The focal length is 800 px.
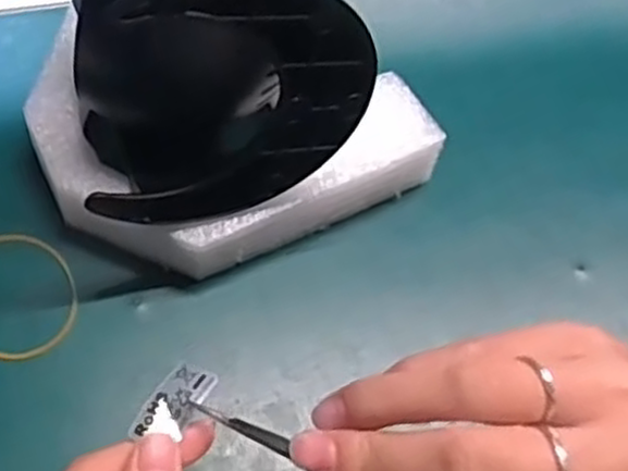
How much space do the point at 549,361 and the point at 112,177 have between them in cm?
18.8

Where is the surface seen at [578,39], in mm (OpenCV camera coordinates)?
(140, -107, 462)

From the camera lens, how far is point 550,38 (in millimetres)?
461

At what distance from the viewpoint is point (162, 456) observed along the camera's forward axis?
0.24 m

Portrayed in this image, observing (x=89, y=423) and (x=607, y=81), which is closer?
(x=89, y=423)

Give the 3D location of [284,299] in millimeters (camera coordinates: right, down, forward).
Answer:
(-14, 28, 360)

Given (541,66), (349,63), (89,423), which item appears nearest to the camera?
(349,63)

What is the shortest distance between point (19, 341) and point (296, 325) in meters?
0.12

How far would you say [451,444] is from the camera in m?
0.22

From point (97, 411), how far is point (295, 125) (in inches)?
5.65

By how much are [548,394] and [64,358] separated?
7.76 inches

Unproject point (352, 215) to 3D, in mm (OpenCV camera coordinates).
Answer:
(16, -9, 380)

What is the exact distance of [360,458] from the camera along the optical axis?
0.23 metres

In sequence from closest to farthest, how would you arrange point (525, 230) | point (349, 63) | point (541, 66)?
point (349, 63) → point (525, 230) → point (541, 66)

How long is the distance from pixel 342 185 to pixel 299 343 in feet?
0.23

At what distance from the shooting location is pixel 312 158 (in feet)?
1.05

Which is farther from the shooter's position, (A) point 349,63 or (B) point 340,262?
(B) point 340,262

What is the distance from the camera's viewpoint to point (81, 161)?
1.108 ft

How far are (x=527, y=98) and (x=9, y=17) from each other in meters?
0.28

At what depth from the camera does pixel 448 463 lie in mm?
219

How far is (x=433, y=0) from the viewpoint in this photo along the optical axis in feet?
1.49

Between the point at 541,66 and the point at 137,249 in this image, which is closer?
the point at 137,249

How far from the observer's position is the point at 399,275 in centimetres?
37.5
